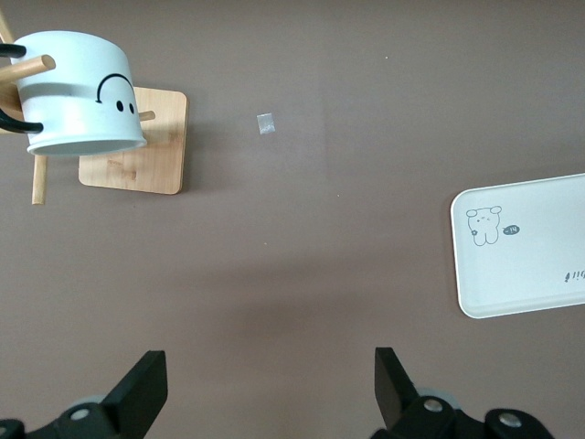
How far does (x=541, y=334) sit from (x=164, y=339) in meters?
0.643

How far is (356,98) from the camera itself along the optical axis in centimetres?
56.0

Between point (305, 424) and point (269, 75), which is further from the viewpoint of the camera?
point (305, 424)

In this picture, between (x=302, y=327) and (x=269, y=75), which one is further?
(x=302, y=327)

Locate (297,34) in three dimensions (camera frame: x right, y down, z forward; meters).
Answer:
(0.003, -0.295, 0.549)

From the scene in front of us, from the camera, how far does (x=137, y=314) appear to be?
58.3 centimetres

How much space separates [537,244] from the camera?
1.926 ft

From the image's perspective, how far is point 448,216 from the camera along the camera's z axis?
581mm

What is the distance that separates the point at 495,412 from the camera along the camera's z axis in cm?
10.0

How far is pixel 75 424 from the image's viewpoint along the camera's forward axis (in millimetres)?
98

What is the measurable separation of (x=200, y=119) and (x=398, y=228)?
36.4cm

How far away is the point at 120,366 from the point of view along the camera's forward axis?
588 mm

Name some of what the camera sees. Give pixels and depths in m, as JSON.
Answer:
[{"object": "small scrap", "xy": [266, 124], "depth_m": 0.561}]

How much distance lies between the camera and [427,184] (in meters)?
0.576

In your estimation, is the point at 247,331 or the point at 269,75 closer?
the point at 269,75

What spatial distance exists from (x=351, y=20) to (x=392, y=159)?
226mm

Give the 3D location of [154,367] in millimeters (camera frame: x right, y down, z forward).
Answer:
(-55, 56, 138)

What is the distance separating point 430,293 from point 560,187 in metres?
0.276
